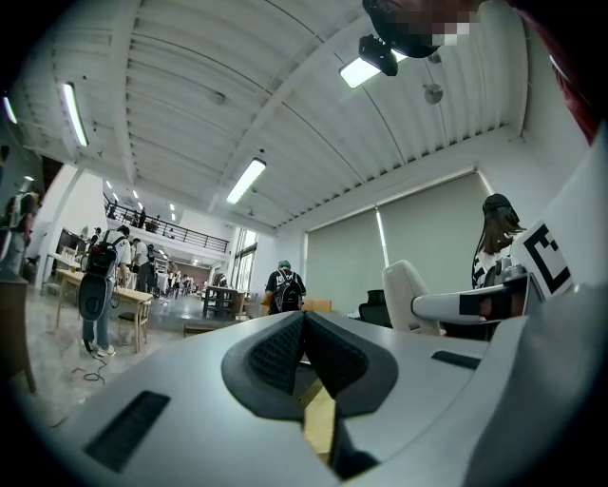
Prompt: At what distance from the camera does the spot at pixel (199, 153) appear? In metres, please.
Response: 1.94 meters

Prompt: At what distance from the camera does the spot at pixel (196, 126) appear? In metres, please.
Response: 1.49 meters

Prompt: At what distance from the camera does the spot at pixel (235, 181) appear? In metres, please.
Response: 2.66 meters

Prompt: At what distance from the camera does the spot at pixel (194, 171) appear? In metres, please.
Response: 2.30 meters

Prompt: At what distance from the camera does the spot at pixel (273, 144) appear? In metres, please.
Response: 1.92 meters

Prompt: At what distance from the camera does the spot at pixel (297, 246) appear? In metres, please.
Response: 3.80 meters

Prompt: How far is the spot at pixel (356, 291) from where the picture was taken? In metres, please.
Response: 2.62 meters

